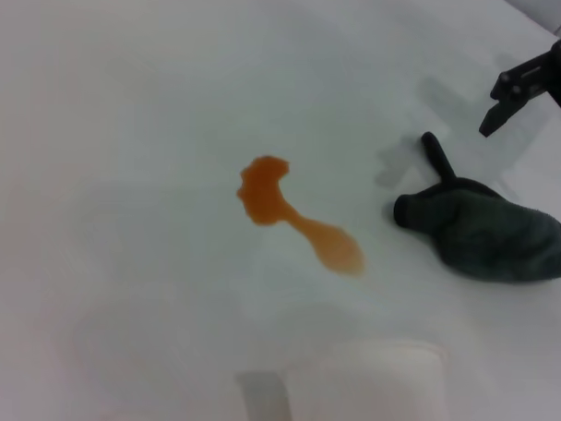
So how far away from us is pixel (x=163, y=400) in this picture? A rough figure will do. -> 242 mm
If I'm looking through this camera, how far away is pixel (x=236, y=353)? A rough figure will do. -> 270 mm
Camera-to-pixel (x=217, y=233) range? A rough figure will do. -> 310 mm
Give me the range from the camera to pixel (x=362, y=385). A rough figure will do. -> 288 mm
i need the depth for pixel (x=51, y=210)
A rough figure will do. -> 276 mm
